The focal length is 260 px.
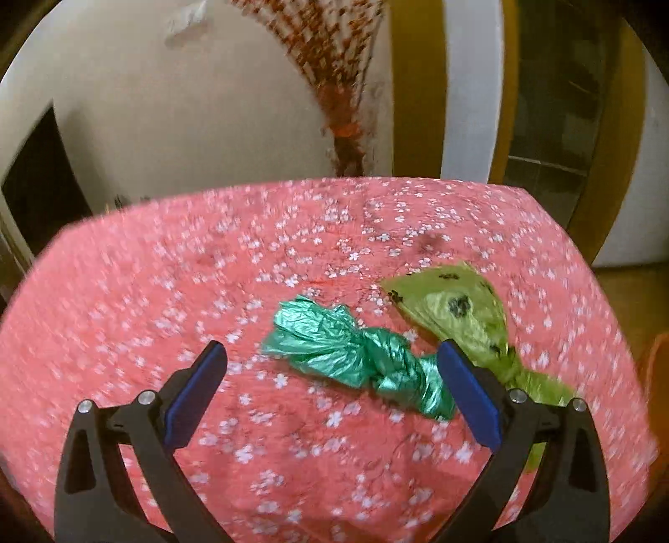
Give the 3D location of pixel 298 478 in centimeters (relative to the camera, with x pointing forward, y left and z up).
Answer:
(11.6, 2.1, -12.2)

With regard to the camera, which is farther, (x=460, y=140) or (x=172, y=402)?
(x=460, y=140)

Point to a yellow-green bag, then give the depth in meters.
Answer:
[460, 309], 0.161 meters

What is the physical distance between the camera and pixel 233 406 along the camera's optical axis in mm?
150

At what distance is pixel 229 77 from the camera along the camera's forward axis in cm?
57.6

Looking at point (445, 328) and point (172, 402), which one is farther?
point (445, 328)

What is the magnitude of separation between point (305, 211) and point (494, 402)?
287 mm

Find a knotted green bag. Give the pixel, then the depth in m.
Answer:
(360,361), 0.149 m

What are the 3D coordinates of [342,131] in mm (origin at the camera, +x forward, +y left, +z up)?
(392, -15, 246)

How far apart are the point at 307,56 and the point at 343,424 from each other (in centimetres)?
45.1

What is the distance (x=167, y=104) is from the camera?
2.002 feet

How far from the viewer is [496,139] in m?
0.662

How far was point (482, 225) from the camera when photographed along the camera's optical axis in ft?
0.880

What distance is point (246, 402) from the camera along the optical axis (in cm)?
15.3

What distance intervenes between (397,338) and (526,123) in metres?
1.392

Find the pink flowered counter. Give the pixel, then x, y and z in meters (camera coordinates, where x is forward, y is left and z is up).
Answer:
(146, 293), at (0.233, 0.211, -0.021)

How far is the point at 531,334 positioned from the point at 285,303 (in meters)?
0.209

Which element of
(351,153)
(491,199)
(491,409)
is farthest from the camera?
(351,153)

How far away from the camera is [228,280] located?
0.237 m

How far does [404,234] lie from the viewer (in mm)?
264
